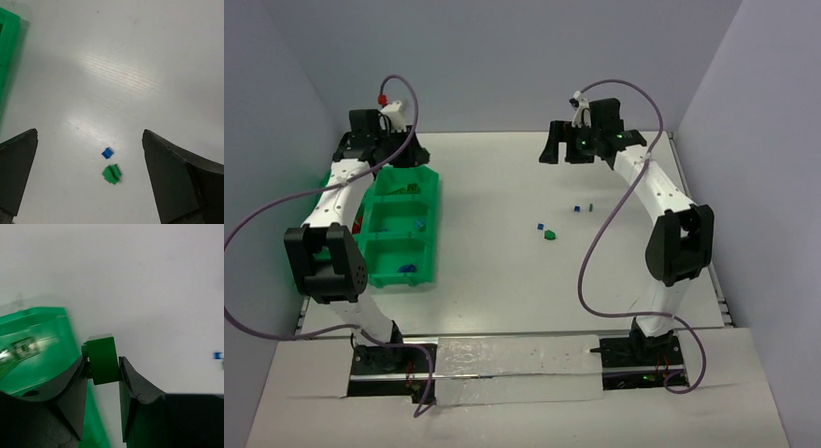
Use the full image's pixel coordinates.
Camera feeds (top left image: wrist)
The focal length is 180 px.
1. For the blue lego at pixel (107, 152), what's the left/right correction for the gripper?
Right: 1.1 in.
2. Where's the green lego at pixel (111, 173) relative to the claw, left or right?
Right.
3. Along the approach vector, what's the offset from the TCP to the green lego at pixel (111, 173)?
~1.9 in.
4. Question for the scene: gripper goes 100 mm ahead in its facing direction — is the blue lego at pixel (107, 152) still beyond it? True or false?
False.
